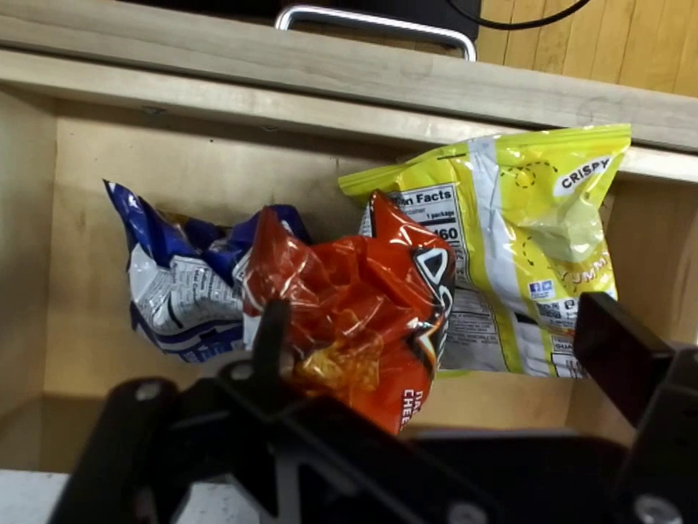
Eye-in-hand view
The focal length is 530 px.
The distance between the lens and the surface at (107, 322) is 32.2cm.
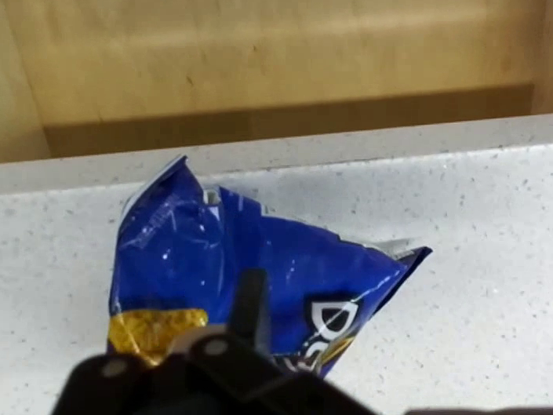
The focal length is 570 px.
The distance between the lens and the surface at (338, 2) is 36.9cm.
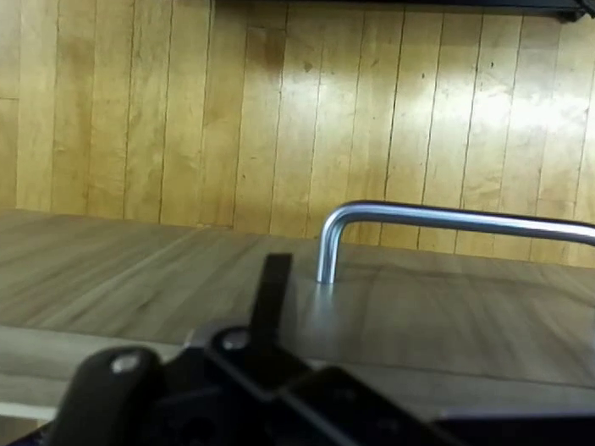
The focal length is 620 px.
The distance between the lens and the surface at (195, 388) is 10.9cm.
